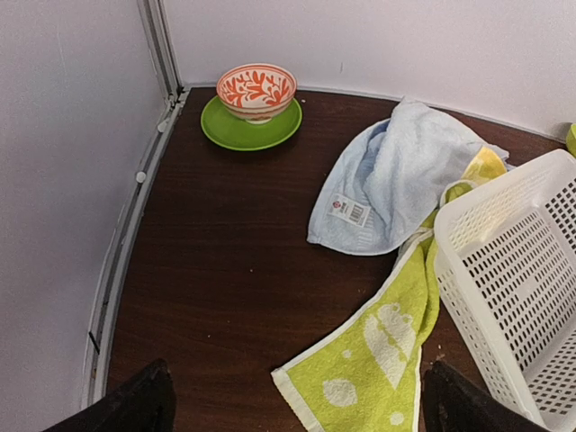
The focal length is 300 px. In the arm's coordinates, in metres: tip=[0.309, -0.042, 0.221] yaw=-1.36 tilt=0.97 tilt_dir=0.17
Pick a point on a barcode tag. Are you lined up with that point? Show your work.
Barcode tag: pixel (345, 207)
Where the gripper would land if it went straight down: (285, 386)
Gap right in the picture ≈ 0.068 m
Gap up in the picture ≈ 0.202 m
Picture right, in the arm's axes = (cos(yaw), sin(yaw)) = (cos(-1.36), sin(-1.36)) = (0.209, -0.978)
Picture up, in the arm's axes = (-sin(yaw), cos(yaw)) = (0.978, 0.209)
Move = gap right × picture right + gap up × picture up = 0.068 × (0.209, -0.978) + 0.202 × (0.978, 0.209) = (0.212, -0.024) m
Goal = tip + move = (0.309, -0.042) + (0.212, -0.024) = (0.521, -0.066) m
Distance to move = √(0.212² + (-0.024)²) = 0.213 m
Lined up (within 0.02 m)? 0.213 ≥ 0.02, so no
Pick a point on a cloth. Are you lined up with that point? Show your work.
Cloth: pixel (384, 184)
Where the gripper would land if it went straight down: (285, 386)
Gap right in the picture ≈ 0.120 m
Gap up in the picture ≈ 0.232 m
Picture right, in the arm's axes = (cos(yaw), sin(yaw)) = (cos(-1.36), sin(-1.36)) = (0.209, -0.978)
Picture up, in the arm's axes = (-sin(yaw), cos(yaw)) = (0.978, 0.209)
Move = gap right × picture right + gap up × picture up = 0.120 × (0.209, -0.978) + 0.232 × (0.978, 0.209) = (0.252, -0.069) m
Goal = tip + move = (0.309, -0.042) + (0.252, -0.069) = (0.561, -0.111) m
Distance to move = √(0.252² + (-0.069)²) = 0.261 m
Lined up (within 0.02 m)? 0.261 ≥ 0.02, so no
